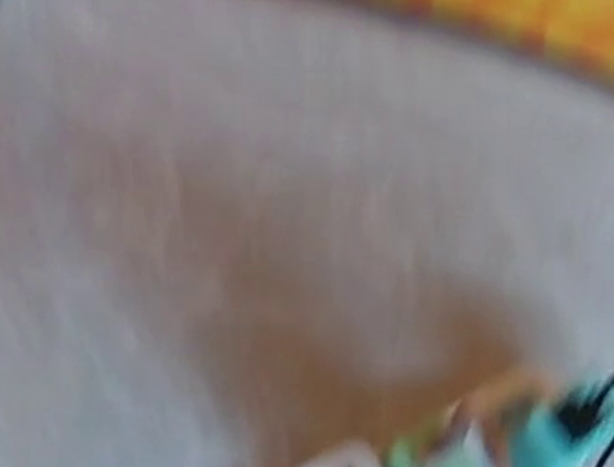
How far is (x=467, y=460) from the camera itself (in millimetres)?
241

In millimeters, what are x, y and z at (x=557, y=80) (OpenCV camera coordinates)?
(150, -92, 445)

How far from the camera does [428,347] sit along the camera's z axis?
343 mm

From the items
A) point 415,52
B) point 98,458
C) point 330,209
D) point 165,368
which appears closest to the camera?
point 98,458

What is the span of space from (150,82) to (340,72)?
102mm

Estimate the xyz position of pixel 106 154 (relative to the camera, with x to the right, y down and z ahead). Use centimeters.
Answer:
(-9.7, -3.8, 36.8)

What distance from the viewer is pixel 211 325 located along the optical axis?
0.333 meters

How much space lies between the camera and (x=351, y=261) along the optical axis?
360 mm

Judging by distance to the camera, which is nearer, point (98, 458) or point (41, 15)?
point (98, 458)

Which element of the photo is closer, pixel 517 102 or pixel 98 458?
pixel 98 458

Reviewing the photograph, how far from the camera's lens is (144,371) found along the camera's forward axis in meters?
0.318

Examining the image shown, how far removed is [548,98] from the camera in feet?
1.427

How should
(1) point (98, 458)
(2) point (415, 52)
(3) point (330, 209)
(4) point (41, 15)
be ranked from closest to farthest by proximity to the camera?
(1) point (98, 458) → (3) point (330, 209) → (4) point (41, 15) → (2) point (415, 52)

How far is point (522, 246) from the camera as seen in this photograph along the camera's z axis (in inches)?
14.93

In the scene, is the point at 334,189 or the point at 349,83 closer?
the point at 334,189

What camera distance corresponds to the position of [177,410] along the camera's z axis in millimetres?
312

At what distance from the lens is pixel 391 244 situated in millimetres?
368

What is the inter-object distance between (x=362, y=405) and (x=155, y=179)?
0.467ft

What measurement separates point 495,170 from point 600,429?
0.178 m

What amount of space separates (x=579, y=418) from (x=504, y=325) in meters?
0.105

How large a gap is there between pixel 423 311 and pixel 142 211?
0.449 ft

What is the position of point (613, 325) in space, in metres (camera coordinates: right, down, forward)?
(0.152, 0.045, 0.365)

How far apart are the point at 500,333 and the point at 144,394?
6.44 inches
